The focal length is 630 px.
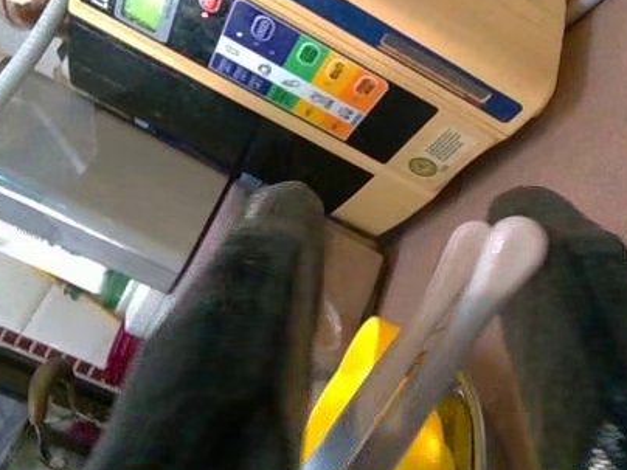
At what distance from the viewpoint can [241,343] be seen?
0.065 meters

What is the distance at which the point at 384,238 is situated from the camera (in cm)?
52.9

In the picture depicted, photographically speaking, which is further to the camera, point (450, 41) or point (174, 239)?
point (174, 239)

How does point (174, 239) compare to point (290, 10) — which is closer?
point (290, 10)

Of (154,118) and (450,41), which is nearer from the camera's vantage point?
(450,41)

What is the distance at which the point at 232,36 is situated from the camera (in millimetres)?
358

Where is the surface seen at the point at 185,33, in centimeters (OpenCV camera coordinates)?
(-7.7, -12.1, 37.1)

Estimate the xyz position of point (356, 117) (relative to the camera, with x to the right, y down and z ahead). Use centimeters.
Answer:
(2.6, -7.3, 37.7)

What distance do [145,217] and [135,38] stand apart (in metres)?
0.138

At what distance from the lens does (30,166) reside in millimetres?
465

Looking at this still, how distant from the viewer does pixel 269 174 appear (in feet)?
1.571

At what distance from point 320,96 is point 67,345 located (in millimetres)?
571

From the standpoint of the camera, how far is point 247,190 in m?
0.489

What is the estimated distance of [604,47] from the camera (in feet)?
1.089

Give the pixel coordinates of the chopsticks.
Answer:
[413, 359]

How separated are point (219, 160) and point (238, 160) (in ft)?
0.069

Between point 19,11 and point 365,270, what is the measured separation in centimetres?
31.4

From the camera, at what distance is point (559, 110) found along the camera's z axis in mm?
350
